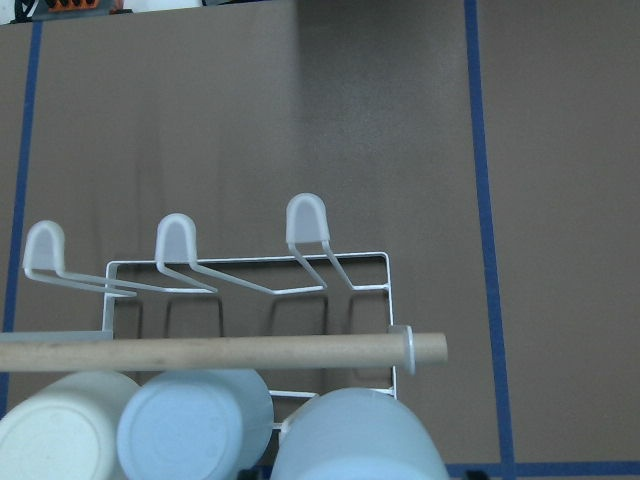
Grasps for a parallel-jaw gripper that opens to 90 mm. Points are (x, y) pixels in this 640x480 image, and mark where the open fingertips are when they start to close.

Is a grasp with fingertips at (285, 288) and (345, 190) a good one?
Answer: Yes

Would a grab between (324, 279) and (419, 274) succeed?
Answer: No

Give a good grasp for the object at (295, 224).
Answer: [[274, 243], [351, 231]]

